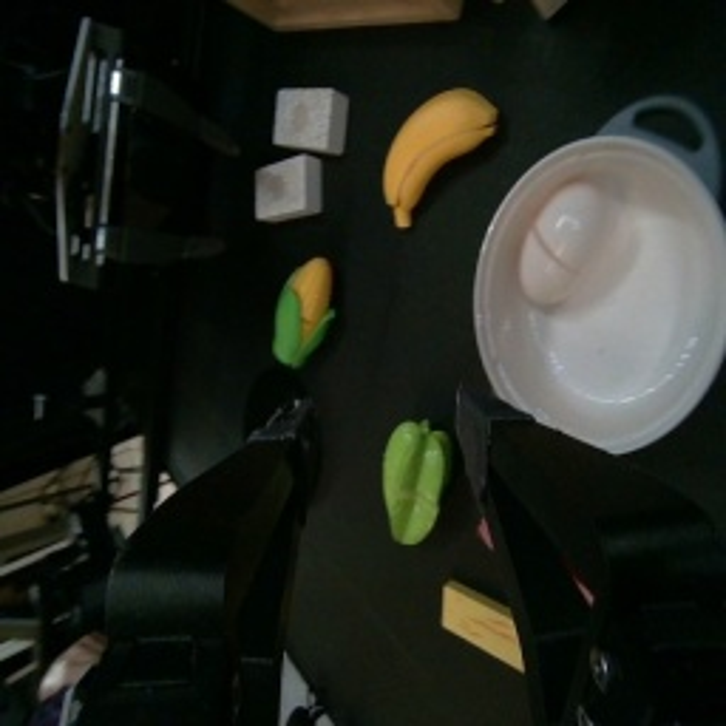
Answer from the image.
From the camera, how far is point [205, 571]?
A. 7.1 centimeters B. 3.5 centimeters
A
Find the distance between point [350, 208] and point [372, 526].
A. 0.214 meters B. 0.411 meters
A
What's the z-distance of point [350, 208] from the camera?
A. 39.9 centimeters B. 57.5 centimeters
A
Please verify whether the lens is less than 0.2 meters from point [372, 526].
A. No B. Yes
A
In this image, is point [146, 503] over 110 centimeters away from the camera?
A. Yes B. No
B
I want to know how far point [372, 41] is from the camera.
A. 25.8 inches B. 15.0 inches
B
